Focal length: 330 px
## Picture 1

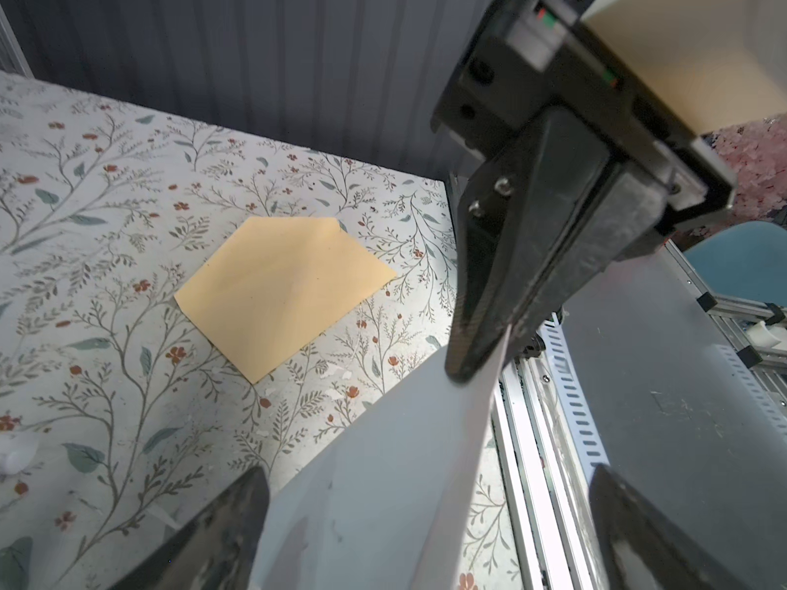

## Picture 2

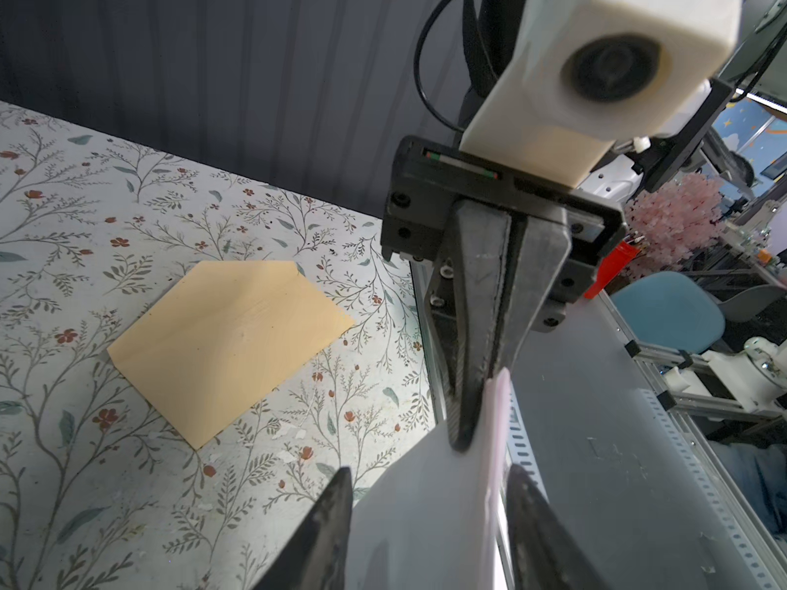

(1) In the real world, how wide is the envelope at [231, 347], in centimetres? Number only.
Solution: 15.5
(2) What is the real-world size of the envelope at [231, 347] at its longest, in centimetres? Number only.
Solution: 22.0
